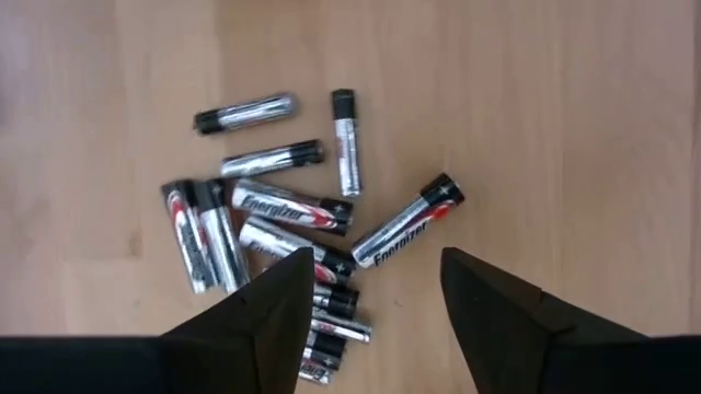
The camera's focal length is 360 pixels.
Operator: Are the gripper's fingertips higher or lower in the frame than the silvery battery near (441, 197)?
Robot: The gripper's fingertips are lower in the frame.
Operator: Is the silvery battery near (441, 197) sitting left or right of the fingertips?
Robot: It's right for the silvery battery near (441, 197).
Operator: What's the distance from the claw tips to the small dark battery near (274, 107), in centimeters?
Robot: roughly 7.8 cm
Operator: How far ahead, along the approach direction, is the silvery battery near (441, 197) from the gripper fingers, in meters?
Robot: 0.031 m or so.
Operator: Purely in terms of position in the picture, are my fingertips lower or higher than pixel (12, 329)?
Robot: In the picture, the fingertips appear higher than pixel (12, 329).
